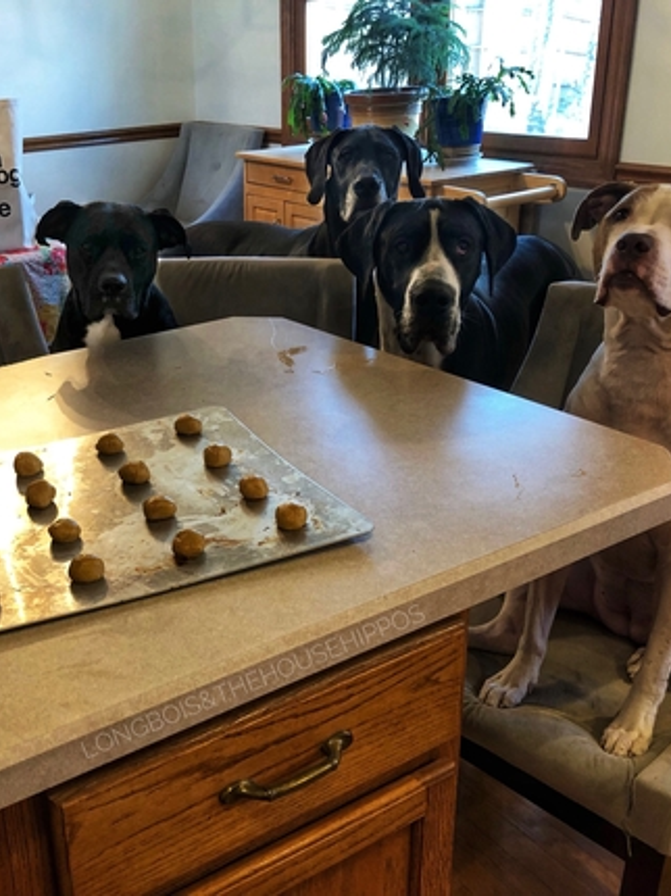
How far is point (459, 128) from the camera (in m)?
3.453
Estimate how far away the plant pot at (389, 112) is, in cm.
338.9
